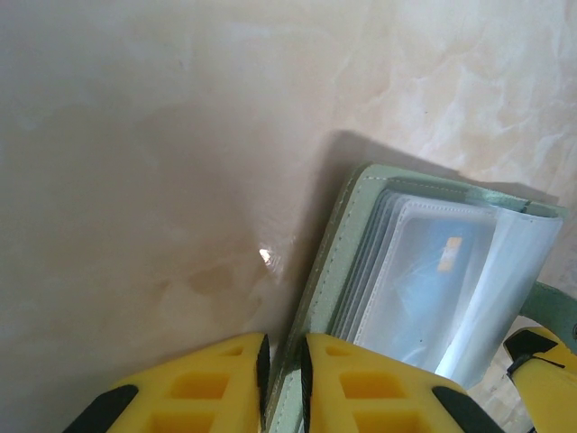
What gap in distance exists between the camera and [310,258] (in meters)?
0.091

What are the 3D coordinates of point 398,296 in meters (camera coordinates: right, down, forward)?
(0.032, 0.021, 0.097)

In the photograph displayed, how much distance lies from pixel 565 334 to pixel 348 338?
13.9 cm

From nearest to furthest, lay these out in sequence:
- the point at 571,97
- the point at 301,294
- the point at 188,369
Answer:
the point at 188,369, the point at 301,294, the point at 571,97

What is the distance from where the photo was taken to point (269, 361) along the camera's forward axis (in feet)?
0.293

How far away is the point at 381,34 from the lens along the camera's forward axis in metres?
0.078

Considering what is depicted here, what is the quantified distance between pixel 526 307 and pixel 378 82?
16.3cm

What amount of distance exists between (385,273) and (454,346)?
77mm

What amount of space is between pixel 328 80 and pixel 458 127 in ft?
0.176

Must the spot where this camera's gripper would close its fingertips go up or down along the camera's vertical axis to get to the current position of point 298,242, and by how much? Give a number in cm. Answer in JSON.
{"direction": "up", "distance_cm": 2.9}

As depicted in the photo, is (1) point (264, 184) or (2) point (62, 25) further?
(1) point (264, 184)

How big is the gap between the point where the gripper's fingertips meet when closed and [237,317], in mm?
18

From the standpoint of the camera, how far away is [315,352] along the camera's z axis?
0.254 ft

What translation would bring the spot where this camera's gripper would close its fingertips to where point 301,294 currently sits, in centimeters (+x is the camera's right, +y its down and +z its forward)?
(0.4, -1.4, 0.0)

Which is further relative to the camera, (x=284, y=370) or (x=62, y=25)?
(x=284, y=370)

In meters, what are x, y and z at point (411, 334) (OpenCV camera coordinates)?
(0.040, 0.035, 0.109)

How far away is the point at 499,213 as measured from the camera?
0.396 feet

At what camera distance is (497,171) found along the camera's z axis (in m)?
0.130

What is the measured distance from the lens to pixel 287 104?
7.1cm

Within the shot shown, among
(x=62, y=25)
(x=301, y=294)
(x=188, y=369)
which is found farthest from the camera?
(x=301, y=294)

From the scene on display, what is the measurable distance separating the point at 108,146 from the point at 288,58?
3.6cm

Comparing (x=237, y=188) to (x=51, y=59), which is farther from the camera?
(x=237, y=188)

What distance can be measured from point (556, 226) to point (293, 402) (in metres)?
0.144

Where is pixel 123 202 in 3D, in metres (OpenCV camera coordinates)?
(-0.027, -0.003, 0.060)

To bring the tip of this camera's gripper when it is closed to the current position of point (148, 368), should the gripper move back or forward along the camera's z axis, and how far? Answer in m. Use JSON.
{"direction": "back", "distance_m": 0.018}

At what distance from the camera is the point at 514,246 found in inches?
5.47

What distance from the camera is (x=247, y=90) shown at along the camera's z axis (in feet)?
0.215
